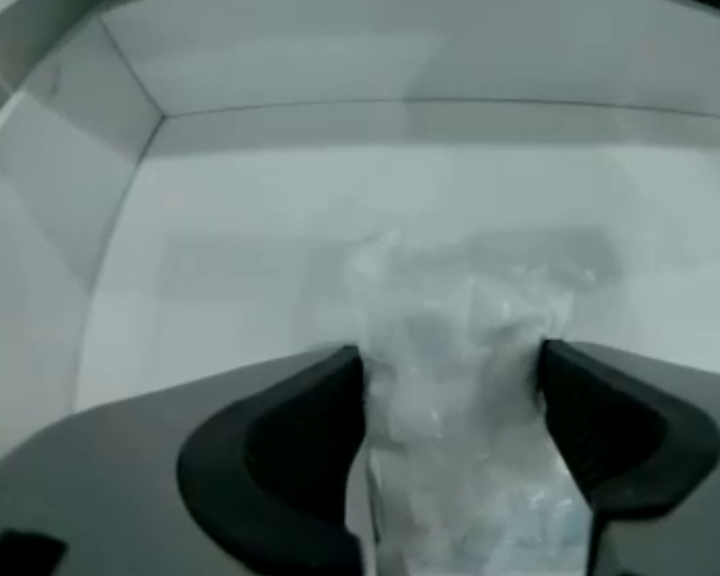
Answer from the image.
> Find the depth of point (552, 25). Answer in cm.
8.8 centimeters
> Tell me by how much point (702, 278) is farther from the camera than point (650, 371). Answer in cm.
4.2 centimeters
> Range to point (474, 170), in cm?
13.4 centimeters
> Distance of point (318, 114) from the lens, in cm?
15.7 centimeters
> Give me the range from the camera to point (457, 56). Answer in cm.
11.7 centimeters
> What depth does the camera see point (322, 311) at, in cm?
13.4 centimeters
